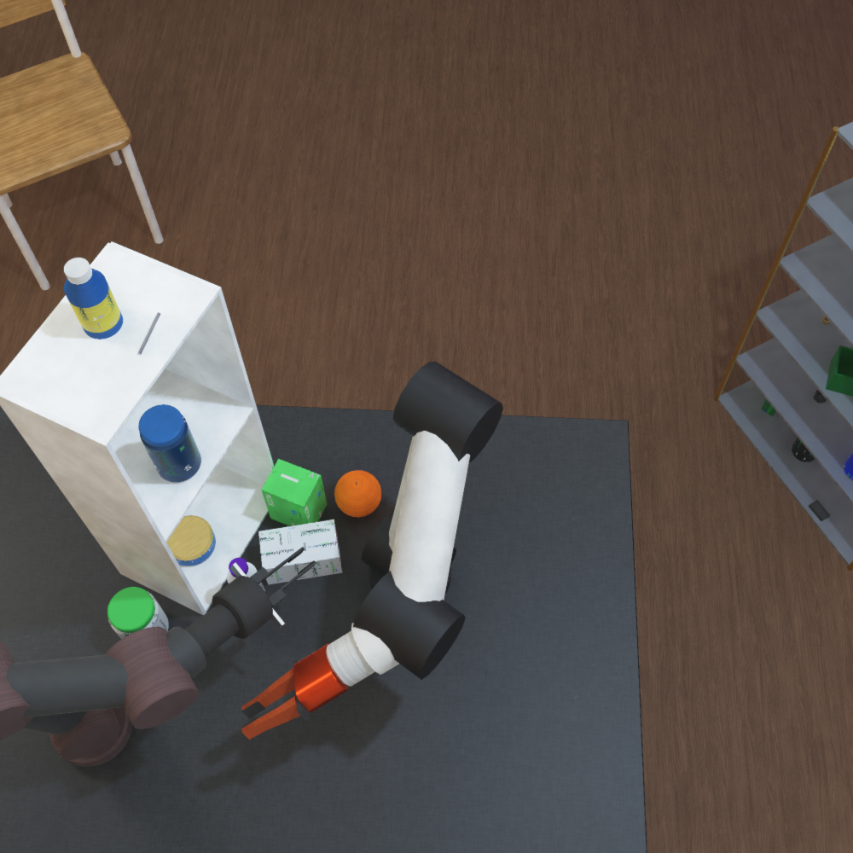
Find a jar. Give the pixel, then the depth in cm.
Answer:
(170,443), 149.4 cm

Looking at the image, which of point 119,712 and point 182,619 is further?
point 182,619

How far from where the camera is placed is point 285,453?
1.969 m

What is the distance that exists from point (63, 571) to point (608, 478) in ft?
3.218

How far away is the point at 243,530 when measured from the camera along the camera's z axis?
1887 millimetres

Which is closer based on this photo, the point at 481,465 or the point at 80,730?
the point at 80,730

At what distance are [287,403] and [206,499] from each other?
1.219 metres

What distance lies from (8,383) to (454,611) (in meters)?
0.653

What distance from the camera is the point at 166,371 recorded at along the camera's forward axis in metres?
1.691

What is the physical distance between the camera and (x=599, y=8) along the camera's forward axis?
12.904ft

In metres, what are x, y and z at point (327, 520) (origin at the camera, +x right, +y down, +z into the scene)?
(-0.169, 0.161, 1.823)

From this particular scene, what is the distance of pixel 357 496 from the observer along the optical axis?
6.053 ft

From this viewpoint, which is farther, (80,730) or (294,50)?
(294,50)

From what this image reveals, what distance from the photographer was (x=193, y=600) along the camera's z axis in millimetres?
1762

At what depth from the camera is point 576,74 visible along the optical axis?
3.767 m

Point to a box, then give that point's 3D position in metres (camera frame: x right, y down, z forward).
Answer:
[296,537], at (-0.221, 0.189, 1.808)

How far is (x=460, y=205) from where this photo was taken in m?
3.481

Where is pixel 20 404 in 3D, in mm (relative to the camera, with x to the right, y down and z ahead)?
(-500, -27, 1309)

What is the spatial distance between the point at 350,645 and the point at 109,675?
12.86 inches
